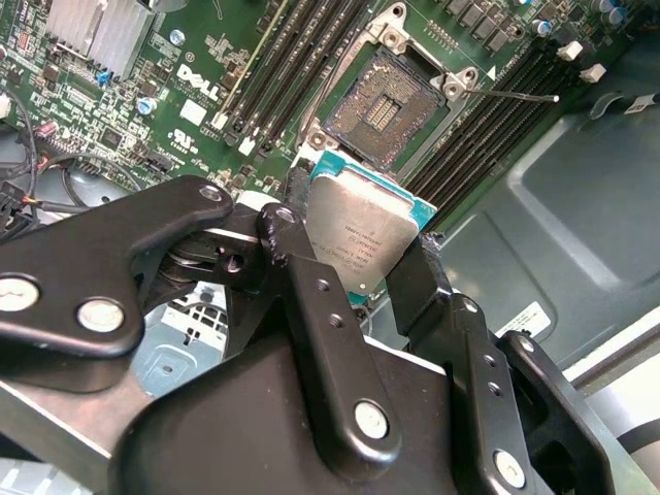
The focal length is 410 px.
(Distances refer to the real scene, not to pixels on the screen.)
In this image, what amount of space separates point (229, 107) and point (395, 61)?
4.00 inches

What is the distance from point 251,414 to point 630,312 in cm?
15.8

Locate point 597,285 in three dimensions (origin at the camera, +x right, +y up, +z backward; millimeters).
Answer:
(116, -17, -174)

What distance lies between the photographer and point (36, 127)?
253 mm

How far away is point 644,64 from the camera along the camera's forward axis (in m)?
0.22

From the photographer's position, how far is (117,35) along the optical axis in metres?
0.22

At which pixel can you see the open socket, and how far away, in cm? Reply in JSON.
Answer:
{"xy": [387, 102], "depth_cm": 24.5}

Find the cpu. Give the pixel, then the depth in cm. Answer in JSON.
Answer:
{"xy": [360, 241], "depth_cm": 14.8}

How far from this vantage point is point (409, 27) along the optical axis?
0.23m

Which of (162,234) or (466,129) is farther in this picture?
(466,129)

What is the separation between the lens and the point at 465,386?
0.08 metres

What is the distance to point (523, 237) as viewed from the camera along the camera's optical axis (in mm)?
228

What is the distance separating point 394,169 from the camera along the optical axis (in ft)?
0.88

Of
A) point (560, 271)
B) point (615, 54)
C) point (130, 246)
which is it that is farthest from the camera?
point (615, 54)

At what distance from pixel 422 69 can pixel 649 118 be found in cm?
11.7

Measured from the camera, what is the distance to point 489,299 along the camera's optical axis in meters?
0.23

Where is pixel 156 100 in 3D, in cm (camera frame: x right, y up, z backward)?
(-10.5, 8.8, -24.7)

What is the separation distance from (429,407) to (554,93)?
23.6 cm

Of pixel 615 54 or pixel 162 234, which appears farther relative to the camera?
pixel 615 54
